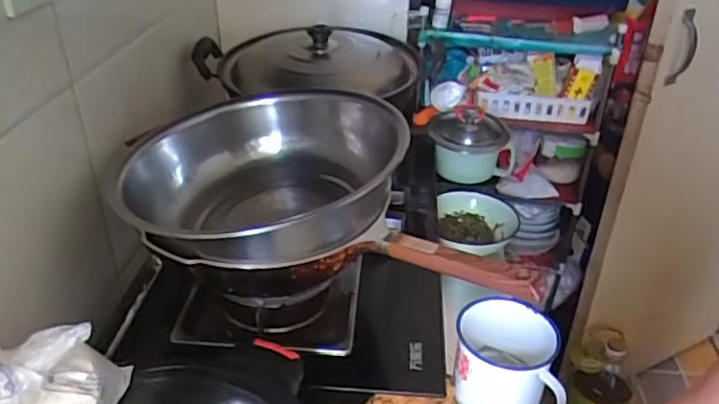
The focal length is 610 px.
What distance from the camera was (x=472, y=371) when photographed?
742 millimetres

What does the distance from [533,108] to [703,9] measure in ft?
1.18

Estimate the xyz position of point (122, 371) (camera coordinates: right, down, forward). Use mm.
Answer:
(-232, 167, 603)

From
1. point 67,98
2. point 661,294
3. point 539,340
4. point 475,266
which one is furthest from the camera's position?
point 661,294

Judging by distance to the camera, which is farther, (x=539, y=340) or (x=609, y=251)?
(x=609, y=251)

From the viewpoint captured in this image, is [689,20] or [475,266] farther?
[689,20]

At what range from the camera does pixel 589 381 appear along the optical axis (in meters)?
1.48

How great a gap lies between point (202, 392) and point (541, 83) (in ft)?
3.22

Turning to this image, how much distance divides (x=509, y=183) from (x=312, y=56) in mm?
566

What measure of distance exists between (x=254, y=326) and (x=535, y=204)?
2.715 ft

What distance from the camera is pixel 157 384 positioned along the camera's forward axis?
2.106 ft

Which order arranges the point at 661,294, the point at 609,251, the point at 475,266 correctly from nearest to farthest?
1. the point at 475,266
2. the point at 609,251
3. the point at 661,294

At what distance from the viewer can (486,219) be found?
108.9cm

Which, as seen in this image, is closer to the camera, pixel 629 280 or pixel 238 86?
pixel 238 86

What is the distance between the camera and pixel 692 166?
4.590 ft

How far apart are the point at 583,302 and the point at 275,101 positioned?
963 millimetres

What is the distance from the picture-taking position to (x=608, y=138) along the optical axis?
130.4 centimetres

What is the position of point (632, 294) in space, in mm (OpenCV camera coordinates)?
(714, 241, 1559)

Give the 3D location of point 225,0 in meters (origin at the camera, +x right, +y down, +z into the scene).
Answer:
(-0.260, -0.392, 1.196)

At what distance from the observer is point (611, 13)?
1209mm

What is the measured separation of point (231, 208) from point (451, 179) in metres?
0.51

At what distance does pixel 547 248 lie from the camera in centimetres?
149.7

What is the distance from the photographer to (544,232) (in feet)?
4.80
